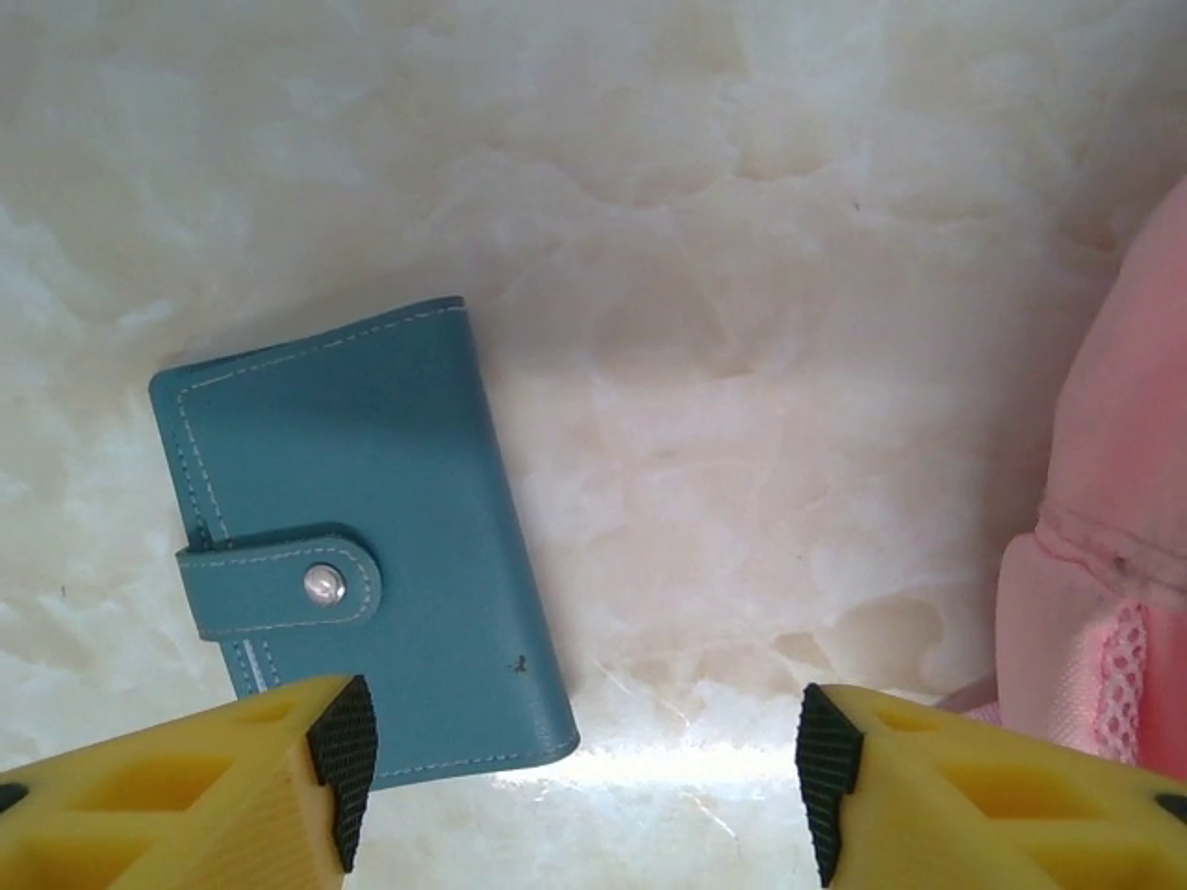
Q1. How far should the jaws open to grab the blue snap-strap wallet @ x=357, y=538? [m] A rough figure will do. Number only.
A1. 0.08

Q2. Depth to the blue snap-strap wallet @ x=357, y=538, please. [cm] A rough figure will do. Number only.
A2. 16

